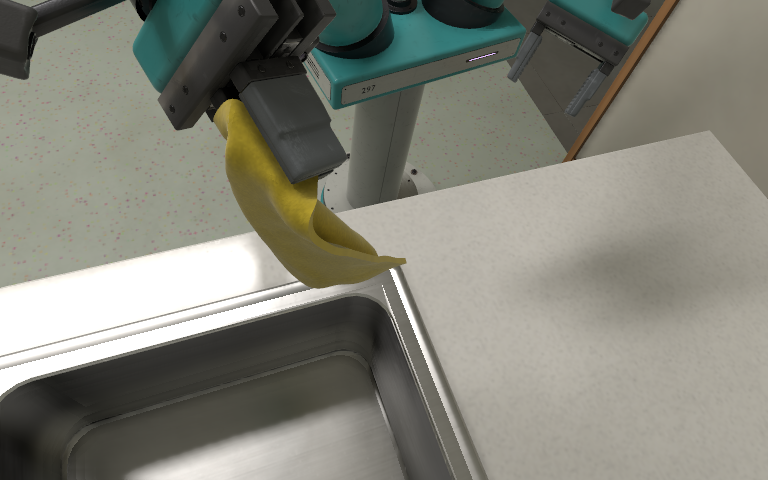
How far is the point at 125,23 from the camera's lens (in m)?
2.212

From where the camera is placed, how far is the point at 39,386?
602 mm

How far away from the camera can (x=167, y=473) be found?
2.318 feet

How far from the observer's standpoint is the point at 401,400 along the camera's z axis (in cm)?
70.3

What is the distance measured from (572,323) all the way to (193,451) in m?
0.547

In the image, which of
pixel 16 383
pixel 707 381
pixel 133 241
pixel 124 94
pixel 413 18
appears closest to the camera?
pixel 16 383

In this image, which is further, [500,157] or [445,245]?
[500,157]

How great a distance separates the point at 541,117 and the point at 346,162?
3.089 ft

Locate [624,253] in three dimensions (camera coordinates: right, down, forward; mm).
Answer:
(357, 20, 779)

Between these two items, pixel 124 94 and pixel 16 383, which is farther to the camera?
pixel 124 94

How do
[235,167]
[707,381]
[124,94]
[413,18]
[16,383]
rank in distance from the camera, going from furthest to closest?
[124,94] > [413,18] > [707,381] > [16,383] > [235,167]

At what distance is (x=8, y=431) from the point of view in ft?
1.951

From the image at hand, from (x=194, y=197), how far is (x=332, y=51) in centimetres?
97.3

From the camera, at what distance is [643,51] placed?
5.184 ft

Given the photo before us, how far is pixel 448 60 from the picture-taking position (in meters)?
1.121

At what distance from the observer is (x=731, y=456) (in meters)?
0.640

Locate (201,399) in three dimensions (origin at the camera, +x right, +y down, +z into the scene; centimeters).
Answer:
(-26.5, 23.1, 76.1)

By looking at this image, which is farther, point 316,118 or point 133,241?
point 133,241

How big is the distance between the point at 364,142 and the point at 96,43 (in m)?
1.424

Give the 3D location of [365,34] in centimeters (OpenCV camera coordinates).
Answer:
(-3.6, -40.0, 102.3)

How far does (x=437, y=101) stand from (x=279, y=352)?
65.57 inches

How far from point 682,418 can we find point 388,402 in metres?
0.382

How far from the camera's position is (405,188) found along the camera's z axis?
1.765 meters
